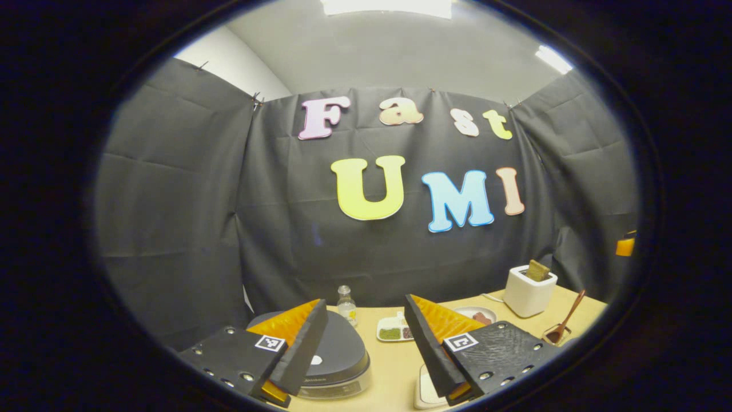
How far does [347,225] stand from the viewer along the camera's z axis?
0.784m

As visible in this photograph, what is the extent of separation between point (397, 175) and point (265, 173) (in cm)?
68.5

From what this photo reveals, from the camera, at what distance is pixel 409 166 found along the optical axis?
820 millimetres

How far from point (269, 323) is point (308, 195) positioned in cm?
77.4

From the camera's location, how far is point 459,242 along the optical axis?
74.4 cm

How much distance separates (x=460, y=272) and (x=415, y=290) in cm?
23.3

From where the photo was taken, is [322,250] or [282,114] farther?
[282,114]

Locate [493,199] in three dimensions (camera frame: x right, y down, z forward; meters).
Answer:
(0.646, -0.046, 0.760)

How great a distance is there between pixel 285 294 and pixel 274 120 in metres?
1.170

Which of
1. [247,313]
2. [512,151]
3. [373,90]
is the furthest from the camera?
[373,90]

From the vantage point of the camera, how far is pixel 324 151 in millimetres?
864

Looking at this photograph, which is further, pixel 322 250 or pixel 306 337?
pixel 322 250

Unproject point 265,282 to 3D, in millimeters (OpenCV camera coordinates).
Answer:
(-530, 450, 778)

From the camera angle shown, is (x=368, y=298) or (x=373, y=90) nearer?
(x=368, y=298)

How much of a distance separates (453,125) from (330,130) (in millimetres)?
687

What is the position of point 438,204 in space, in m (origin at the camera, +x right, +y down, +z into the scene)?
(0.327, -0.014, 0.780)

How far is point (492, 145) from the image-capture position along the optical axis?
0.806 meters

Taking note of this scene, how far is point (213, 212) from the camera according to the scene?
66.5 centimetres

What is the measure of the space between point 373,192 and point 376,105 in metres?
0.612

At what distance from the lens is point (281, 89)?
6.630 ft

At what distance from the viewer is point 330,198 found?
81.0cm

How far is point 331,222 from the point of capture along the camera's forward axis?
0.790 m

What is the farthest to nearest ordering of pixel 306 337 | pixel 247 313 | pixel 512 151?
pixel 512 151 > pixel 247 313 > pixel 306 337
